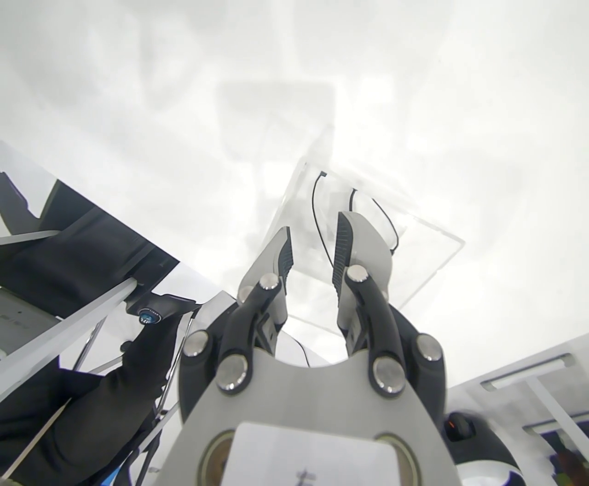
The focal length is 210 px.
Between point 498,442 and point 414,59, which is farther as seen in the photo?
point 498,442

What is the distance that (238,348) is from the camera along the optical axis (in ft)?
0.21

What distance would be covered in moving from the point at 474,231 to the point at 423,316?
8.8cm

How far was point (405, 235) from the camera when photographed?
5.98 inches

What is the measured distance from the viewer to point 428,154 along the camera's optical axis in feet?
0.42

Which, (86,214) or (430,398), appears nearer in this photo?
(430,398)

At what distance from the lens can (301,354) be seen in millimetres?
1224

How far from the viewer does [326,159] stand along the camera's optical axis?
131 millimetres

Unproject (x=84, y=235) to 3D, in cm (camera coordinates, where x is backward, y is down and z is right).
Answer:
(-48.7, 2.0, -54.0)

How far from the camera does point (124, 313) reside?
1.15m

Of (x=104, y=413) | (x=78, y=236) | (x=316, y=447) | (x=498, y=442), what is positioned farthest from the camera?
(x=498, y=442)

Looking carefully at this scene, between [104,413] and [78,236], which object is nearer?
[78,236]

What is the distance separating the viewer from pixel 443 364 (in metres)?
0.06

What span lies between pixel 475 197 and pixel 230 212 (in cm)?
17.0

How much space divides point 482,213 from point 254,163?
6.28 inches

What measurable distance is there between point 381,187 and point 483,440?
204.4 cm

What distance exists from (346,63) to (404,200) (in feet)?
0.29

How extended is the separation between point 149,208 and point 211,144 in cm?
7.0

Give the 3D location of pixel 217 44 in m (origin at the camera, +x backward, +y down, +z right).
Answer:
(-0.108, -0.096, -0.050)

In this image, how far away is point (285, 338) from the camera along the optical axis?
3.862 feet

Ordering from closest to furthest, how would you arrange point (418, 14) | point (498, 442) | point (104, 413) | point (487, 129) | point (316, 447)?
point (316, 447)
point (418, 14)
point (487, 129)
point (104, 413)
point (498, 442)

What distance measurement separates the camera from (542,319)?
18.1cm

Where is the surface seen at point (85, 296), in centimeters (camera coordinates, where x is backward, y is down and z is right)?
(-48.3, 16.2, -53.4)
